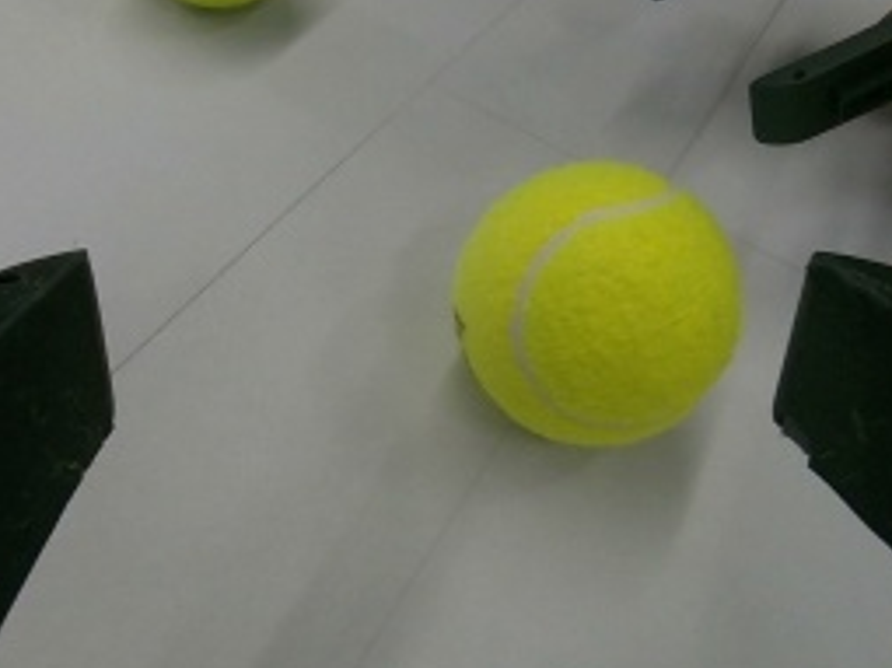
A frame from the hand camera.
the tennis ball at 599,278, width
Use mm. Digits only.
62

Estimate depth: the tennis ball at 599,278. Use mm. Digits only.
154

